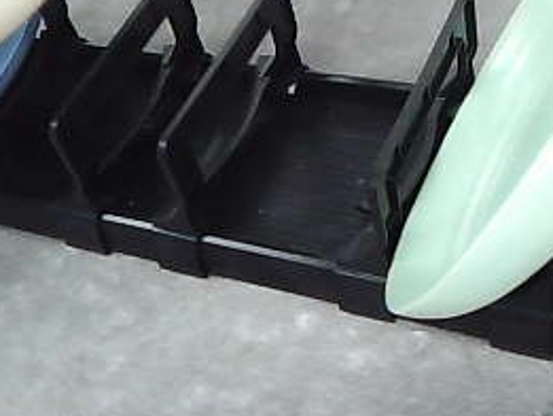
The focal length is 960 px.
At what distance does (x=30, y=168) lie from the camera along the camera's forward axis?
47.3 centimetres

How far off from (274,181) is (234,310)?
66 mm

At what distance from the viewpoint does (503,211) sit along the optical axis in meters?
0.239

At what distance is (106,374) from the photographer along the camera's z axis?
1.303ft

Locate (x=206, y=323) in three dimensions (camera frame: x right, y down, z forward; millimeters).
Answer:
(-29, 48, 401)

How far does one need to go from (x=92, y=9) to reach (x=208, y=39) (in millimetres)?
90

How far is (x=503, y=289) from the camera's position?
26.8 centimetres

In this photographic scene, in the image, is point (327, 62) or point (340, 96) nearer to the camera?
point (340, 96)

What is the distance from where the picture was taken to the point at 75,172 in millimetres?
406

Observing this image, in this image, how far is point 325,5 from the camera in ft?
1.708

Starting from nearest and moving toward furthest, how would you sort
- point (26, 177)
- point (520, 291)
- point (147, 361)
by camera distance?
point (520, 291) → point (147, 361) → point (26, 177)

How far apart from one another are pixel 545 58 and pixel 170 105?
0.596ft

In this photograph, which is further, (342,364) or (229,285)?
(229,285)

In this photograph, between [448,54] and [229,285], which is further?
[229,285]

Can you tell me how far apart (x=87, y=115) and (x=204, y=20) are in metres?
0.158

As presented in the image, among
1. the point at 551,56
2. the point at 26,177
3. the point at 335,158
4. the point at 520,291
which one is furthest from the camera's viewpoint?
the point at 26,177

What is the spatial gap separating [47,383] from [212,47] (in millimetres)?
209

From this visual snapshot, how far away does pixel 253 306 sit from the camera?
400mm

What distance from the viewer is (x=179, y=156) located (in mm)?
374

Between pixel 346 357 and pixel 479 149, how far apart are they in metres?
0.099

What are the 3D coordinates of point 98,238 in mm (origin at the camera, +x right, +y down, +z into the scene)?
(-80, 14, 433)

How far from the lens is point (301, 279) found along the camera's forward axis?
389mm

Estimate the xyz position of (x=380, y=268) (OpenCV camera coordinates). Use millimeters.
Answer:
(40, 23, 367)
